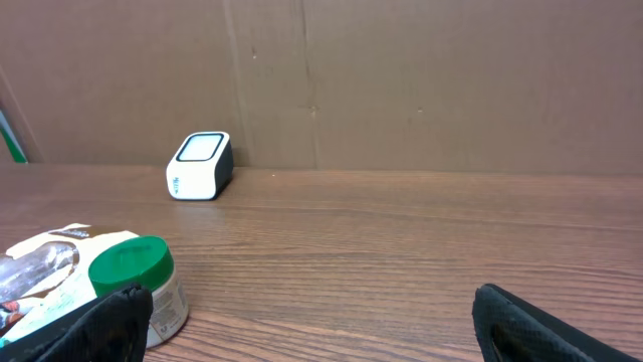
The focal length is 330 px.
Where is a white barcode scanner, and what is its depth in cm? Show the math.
Location: (199, 166)
Edge pixels: (167, 166), (233, 166)
Apparent size = 233 - 167 = 66 px
Real size ≈ 11.6 cm
Distance = focal length · real size / apparent size = 330 · 11.6 / 66 = 58.0 cm
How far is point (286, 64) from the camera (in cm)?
58.8
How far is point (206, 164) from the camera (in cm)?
55.1
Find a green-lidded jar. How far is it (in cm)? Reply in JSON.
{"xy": [133, 259], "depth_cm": 28.9}
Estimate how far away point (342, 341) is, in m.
0.294
